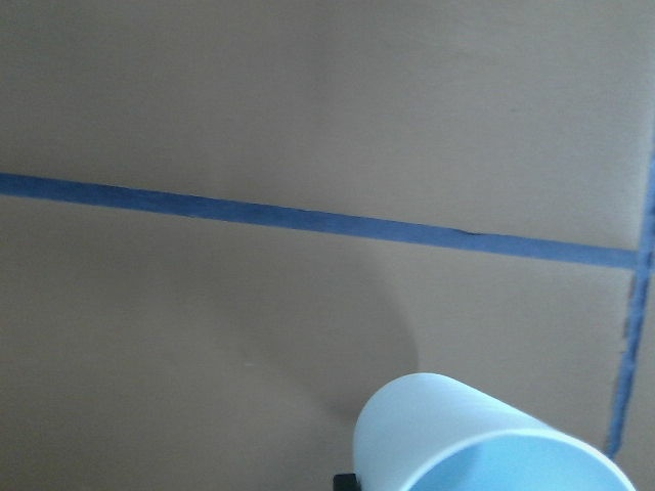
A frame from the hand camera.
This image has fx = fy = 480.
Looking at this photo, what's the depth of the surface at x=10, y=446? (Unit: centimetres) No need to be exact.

22 centimetres

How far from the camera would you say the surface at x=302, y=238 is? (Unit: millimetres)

230 millimetres

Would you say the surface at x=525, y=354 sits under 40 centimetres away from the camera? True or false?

true

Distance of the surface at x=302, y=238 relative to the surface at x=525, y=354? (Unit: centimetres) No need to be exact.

13 centimetres

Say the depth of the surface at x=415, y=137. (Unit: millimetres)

235 millimetres

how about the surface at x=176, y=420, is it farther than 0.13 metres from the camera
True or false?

true

